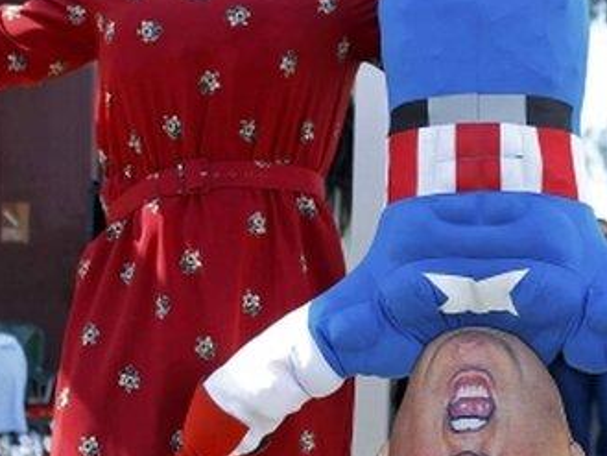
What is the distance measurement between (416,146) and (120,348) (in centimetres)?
54

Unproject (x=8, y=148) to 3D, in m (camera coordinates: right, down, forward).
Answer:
(-2.02, -0.54, 12.66)

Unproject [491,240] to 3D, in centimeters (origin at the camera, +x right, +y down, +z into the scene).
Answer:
(22, 2, 226)

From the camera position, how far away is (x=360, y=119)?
2701 mm

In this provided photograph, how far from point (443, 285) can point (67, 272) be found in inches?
413

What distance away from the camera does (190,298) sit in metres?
2.59

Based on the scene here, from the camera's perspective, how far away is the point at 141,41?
104 inches

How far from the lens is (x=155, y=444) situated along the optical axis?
8.35 feet

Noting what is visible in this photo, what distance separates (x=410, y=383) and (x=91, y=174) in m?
10.3

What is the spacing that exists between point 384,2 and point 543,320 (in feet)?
1.58

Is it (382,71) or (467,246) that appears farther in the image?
(382,71)

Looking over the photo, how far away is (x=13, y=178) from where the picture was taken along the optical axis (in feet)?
41.5

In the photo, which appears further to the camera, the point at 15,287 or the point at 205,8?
the point at 15,287

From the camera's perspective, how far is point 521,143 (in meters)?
2.32

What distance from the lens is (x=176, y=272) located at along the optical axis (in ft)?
8.52

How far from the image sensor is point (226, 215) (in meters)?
2.61

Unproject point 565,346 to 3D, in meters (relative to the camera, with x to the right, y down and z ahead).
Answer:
(0.31, 0.14, 2.27)

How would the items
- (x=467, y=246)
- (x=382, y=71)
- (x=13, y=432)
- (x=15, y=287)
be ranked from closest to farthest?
(x=467, y=246)
(x=382, y=71)
(x=13, y=432)
(x=15, y=287)

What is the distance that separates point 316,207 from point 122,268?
0.29 metres

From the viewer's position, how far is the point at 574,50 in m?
2.41

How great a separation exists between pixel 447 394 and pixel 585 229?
0.29 metres

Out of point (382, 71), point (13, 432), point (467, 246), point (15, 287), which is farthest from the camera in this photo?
point (15, 287)
